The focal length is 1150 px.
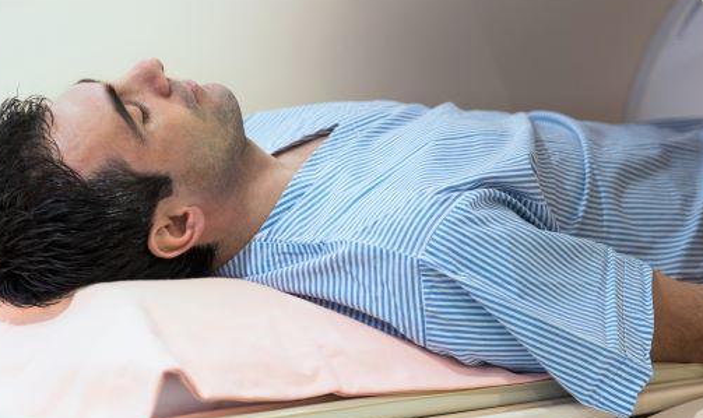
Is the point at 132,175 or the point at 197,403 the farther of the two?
the point at 132,175

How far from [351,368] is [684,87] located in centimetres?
138

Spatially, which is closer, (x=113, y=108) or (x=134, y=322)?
(x=134, y=322)

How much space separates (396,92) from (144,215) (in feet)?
2.41

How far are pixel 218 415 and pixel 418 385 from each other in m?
0.20

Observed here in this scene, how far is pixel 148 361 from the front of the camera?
3.24 ft

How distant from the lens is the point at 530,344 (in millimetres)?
1117

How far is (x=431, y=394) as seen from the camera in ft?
3.63

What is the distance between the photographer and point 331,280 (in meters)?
1.21

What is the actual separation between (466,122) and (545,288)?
34 centimetres

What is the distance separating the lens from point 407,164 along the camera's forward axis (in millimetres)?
1314

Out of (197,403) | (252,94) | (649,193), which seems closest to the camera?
(197,403)

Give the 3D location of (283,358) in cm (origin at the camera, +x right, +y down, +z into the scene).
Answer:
(-6, 14, 107)

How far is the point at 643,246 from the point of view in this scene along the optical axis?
4.67ft

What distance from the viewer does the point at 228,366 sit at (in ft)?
3.39

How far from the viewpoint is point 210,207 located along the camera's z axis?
4.28 ft

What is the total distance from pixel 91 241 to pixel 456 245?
0.39m

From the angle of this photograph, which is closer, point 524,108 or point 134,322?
point 134,322

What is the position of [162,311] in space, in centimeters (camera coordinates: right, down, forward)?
(-18, 10, 110)

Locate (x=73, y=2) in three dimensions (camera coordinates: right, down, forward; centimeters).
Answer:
(-39, -29, 165)

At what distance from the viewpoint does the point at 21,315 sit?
1218 mm

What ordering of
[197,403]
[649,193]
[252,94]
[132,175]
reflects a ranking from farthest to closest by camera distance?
[252,94] → [649,193] → [132,175] → [197,403]

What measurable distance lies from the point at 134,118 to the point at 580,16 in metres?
1.03
